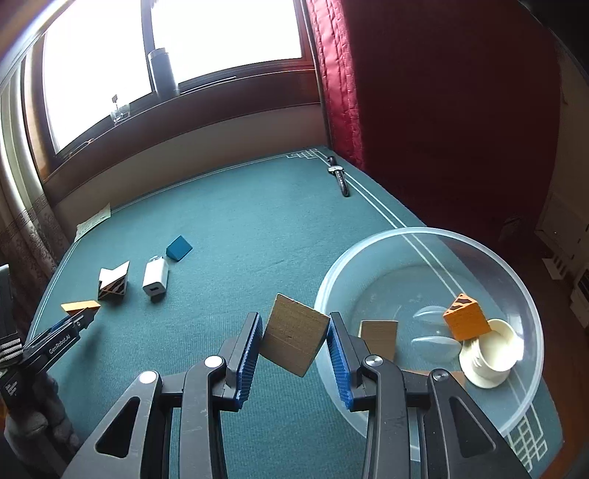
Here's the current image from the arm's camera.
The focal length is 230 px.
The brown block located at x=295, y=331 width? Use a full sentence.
A gripper closing on the brown block located at x=295, y=331 needs an opening of about 2.9 cm.

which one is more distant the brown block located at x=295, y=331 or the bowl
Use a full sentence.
Of the brown block located at x=295, y=331 and the bowl, the camera is farther from the bowl.

